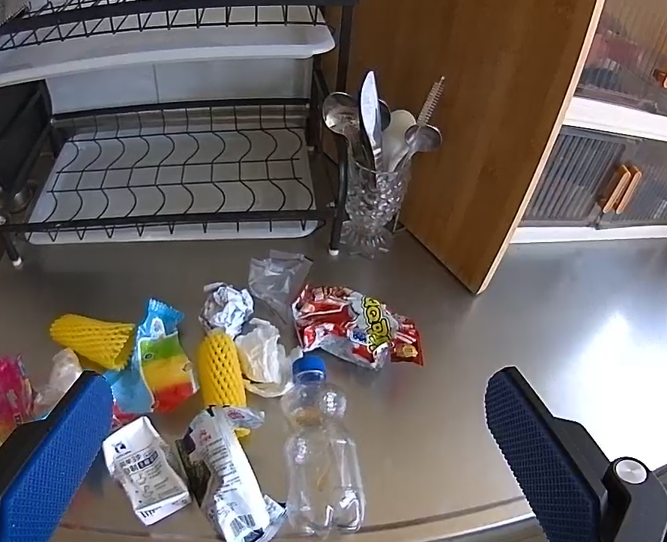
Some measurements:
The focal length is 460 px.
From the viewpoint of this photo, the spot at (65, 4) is 468 millimeters away.
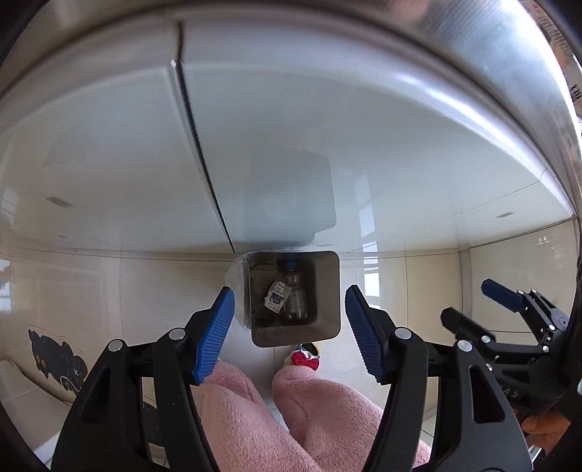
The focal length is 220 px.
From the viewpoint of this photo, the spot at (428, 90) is 65 millimeters away.
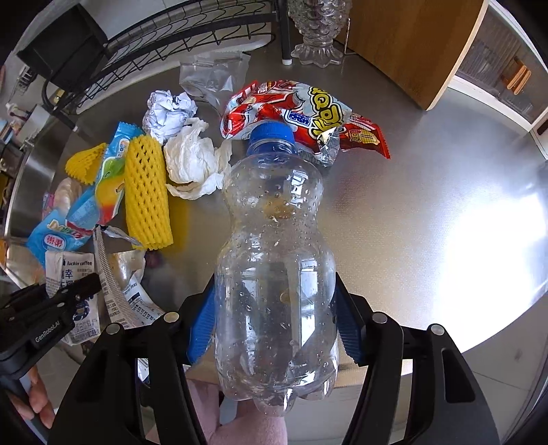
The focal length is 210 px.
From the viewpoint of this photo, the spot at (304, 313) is 87 millimeters away.
